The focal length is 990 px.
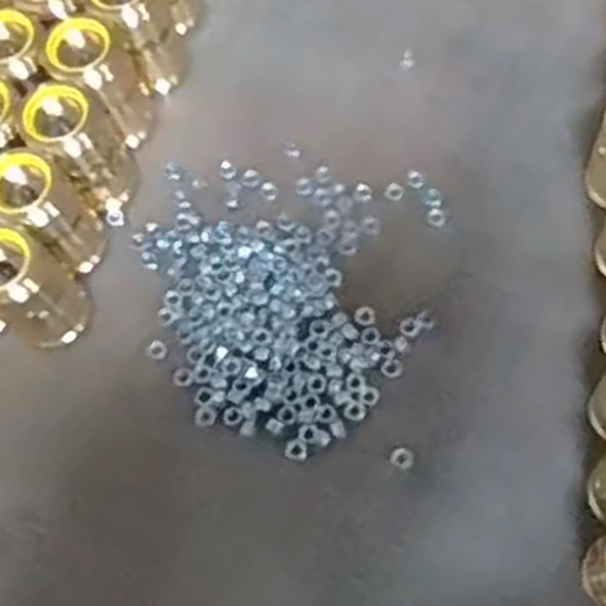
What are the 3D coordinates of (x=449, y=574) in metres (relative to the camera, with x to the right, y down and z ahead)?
(0.057, 0.105, 0.378)

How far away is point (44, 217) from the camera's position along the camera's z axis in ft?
1.290

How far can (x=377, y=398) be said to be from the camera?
15.82 inches

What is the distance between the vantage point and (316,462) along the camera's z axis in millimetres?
397

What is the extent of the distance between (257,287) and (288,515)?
96 mm

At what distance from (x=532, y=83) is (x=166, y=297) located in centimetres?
19.0

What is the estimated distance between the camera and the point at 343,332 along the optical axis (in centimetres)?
41.1

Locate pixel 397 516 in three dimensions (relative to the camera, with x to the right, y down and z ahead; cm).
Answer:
(3.8, 8.4, 38.7)

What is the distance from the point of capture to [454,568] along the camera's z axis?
1.243 ft

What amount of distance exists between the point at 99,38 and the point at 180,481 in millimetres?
183

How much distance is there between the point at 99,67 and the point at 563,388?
0.230m

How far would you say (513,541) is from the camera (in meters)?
0.380

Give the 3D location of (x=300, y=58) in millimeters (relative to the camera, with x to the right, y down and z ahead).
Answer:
(0, -114, 460)

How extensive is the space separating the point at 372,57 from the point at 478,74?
5.0 cm

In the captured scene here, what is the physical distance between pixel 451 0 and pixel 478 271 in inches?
5.55

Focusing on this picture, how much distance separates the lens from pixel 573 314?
404 mm

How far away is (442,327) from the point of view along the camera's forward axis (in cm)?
40.8

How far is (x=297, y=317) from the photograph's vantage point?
1.361 ft
